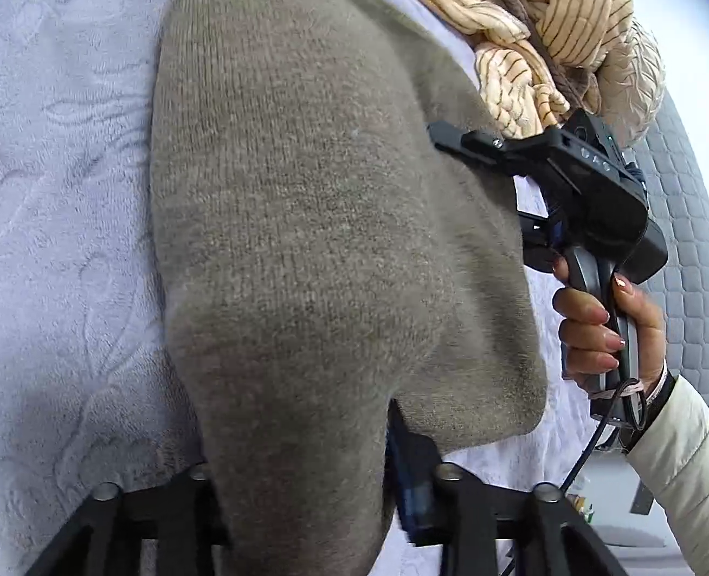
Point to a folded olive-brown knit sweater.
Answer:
(303,212)

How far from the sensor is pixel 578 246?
0.630 ft

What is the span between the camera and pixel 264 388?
6.4 cm

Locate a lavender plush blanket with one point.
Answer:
(15, 180)

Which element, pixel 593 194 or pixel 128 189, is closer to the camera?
pixel 128 189

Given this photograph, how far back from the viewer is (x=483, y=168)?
18.2 cm

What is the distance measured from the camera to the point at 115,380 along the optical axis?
6.5 cm

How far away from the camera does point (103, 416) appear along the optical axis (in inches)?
2.40

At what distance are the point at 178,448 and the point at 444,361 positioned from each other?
10.0 centimetres

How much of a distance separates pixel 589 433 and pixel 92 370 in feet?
1.998

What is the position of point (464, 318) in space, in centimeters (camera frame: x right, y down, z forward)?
(4.7, 1.2, 13.6)

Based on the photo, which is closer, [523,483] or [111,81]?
[111,81]

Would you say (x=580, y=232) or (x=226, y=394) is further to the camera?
(x=580, y=232)

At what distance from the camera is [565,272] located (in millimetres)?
198

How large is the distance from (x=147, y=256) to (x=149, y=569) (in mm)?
96

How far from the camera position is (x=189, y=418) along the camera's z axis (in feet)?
0.261

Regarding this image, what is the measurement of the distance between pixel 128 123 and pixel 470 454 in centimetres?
24.6

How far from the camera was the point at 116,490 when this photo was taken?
0.183ft

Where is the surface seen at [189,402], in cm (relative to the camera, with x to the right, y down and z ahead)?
(-4.5, 3.1, 8.0)
